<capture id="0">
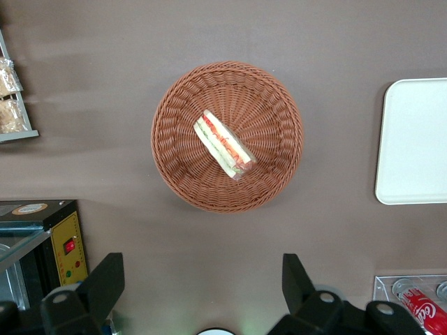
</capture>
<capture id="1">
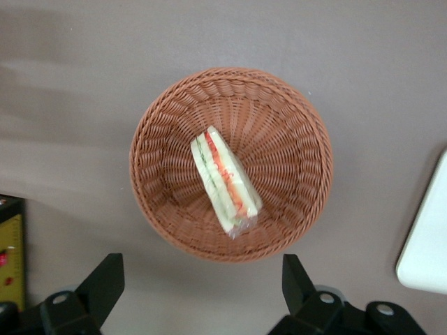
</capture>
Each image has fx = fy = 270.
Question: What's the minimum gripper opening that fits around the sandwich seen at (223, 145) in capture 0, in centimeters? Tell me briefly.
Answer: Probably around 5.5 centimetres.

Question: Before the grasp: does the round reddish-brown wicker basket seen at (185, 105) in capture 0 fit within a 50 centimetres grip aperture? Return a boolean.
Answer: true

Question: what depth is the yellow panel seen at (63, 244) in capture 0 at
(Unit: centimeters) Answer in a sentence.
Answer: The camera is 56.0 centimetres from the yellow panel seen at (63, 244) in capture 0.

